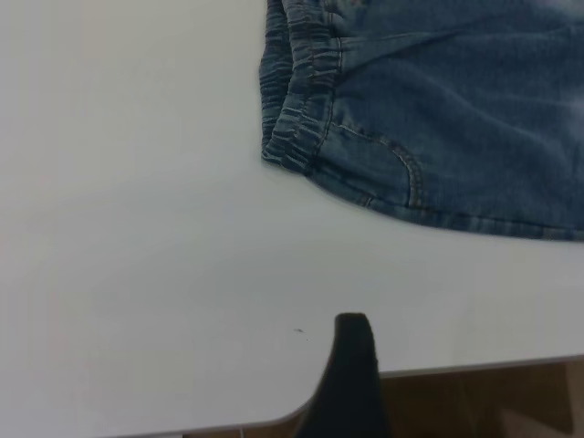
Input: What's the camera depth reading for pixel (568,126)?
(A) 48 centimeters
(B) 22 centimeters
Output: A
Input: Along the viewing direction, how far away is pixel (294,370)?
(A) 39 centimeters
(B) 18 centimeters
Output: A
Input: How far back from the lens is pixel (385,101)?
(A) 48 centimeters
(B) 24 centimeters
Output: A
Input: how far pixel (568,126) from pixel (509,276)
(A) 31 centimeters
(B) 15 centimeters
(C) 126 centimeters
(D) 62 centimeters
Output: B
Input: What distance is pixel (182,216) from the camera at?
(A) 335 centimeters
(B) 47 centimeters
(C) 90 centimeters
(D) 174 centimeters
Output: B
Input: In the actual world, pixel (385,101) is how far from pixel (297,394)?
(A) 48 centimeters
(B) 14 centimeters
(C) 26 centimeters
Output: C
